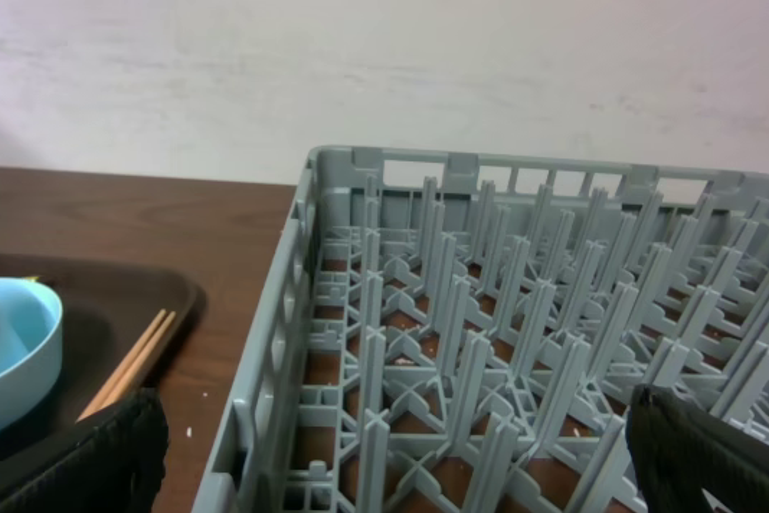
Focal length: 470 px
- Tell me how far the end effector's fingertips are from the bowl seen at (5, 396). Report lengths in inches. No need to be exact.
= 11
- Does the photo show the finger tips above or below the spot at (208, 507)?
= above
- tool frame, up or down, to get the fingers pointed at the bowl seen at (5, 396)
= down
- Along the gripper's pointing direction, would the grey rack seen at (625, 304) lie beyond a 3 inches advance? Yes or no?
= yes
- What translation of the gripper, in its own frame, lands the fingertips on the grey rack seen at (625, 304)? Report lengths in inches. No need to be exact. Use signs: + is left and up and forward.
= [-6, -3, 7]
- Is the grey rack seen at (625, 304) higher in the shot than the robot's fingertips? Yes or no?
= yes
